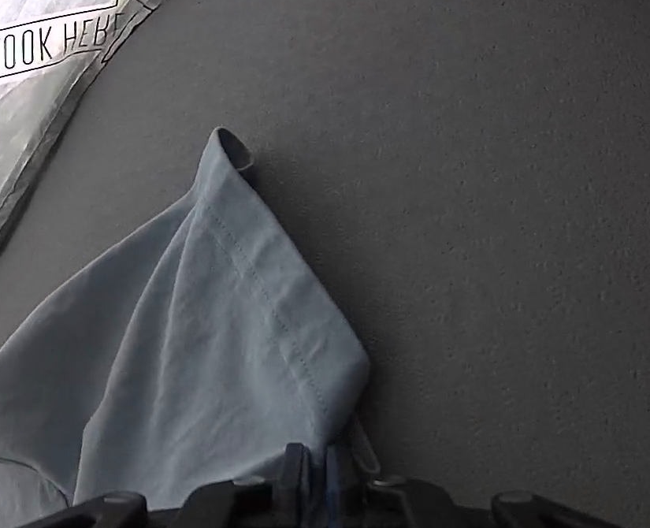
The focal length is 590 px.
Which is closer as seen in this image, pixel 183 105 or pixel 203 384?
pixel 203 384

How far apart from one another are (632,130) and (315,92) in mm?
131

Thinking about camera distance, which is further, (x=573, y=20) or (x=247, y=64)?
(x=247, y=64)

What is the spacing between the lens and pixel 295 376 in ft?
0.535

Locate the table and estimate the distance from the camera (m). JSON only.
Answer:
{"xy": [625, 235], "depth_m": 0.141}

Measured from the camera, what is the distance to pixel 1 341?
33.0 centimetres

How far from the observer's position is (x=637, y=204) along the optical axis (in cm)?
14.2

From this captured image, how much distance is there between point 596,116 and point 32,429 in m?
0.250

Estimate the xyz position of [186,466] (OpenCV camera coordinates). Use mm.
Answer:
(-43, 62, 172)

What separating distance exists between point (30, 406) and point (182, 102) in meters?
0.172

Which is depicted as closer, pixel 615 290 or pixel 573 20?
pixel 615 290

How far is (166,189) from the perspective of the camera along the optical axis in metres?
0.274

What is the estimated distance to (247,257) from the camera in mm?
197

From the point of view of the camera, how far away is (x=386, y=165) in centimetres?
19.9

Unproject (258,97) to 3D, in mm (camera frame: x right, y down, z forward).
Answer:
(-30, -76, 260)

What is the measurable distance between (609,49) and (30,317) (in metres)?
0.251

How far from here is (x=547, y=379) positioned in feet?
0.458

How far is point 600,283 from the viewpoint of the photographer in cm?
14.0
